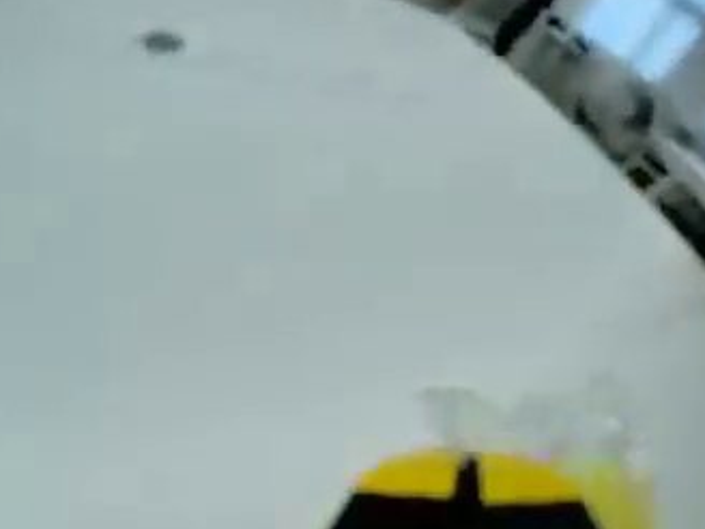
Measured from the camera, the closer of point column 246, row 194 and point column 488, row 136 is point column 246, row 194.
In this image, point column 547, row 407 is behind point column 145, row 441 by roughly 80mm.
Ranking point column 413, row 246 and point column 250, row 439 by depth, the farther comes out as point column 413, row 246.
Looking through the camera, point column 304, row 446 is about 155mm away.
